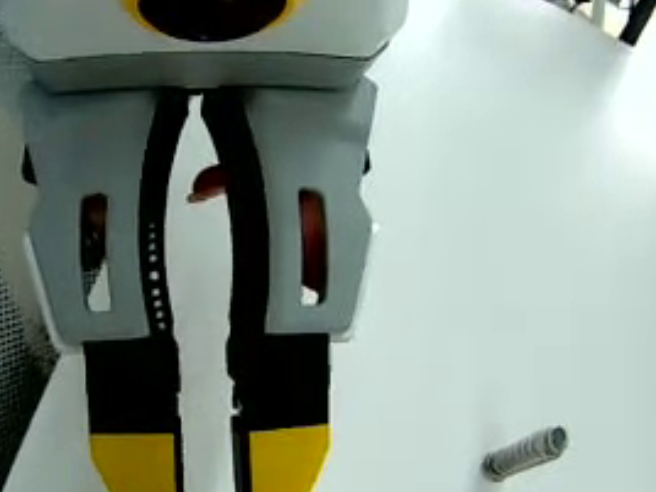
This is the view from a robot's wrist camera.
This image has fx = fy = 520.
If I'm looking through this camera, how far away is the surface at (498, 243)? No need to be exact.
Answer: The distance from the camera to the surface at (498, 243) is 0.33 m.
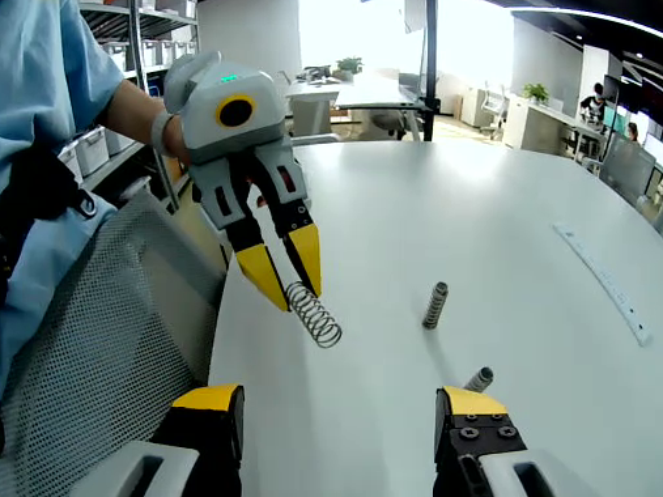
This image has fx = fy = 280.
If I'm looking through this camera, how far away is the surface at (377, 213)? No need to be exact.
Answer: The distance from the camera to the surface at (377, 213) is 0.44 m.
